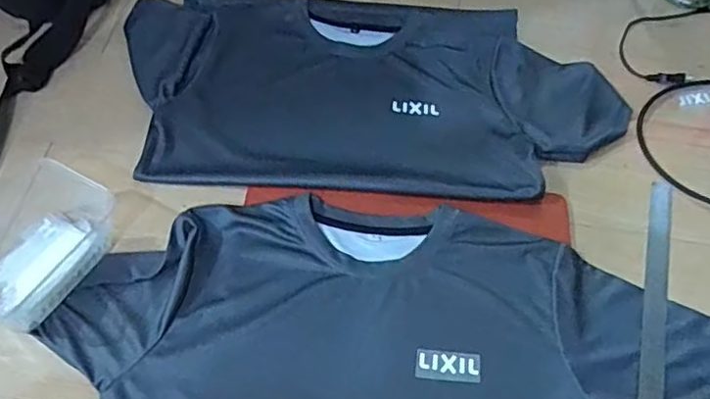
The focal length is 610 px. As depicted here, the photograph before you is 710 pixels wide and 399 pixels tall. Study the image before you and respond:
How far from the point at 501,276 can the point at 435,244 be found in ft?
0.267

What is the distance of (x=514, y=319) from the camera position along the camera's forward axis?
2.125ft

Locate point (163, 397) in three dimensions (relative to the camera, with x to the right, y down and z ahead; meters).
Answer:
(-0.188, 0.194, 0.596)

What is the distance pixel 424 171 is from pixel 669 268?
308 mm

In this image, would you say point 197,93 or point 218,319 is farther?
point 197,93

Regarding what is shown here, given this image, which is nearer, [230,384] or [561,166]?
[230,384]

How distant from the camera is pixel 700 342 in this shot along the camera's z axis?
65.4cm

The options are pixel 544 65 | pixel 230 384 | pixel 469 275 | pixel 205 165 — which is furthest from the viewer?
pixel 544 65

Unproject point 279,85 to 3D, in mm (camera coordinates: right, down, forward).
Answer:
(-101, -152, 830)

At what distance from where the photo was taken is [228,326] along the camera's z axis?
628 mm

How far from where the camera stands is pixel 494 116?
795mm

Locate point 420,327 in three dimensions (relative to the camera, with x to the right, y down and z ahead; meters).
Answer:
(0.070, 0.136, 0.642)

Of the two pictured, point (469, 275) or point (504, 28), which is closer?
point (469, 275)

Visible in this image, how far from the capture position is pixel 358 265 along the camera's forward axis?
675 mm

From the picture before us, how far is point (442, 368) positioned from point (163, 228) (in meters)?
0.352

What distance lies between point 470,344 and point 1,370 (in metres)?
0.487

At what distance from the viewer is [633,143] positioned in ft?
2.598

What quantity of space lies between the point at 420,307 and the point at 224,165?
0.990 ft

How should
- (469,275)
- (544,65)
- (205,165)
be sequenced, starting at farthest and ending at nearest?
1. (544,65)
2. (205,165)
3. (469,275)

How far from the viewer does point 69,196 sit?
711 millimetres

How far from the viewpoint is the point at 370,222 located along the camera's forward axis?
70.9 centimetres

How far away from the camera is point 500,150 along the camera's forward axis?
75.6 cm

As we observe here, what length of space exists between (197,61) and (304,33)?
0.157m
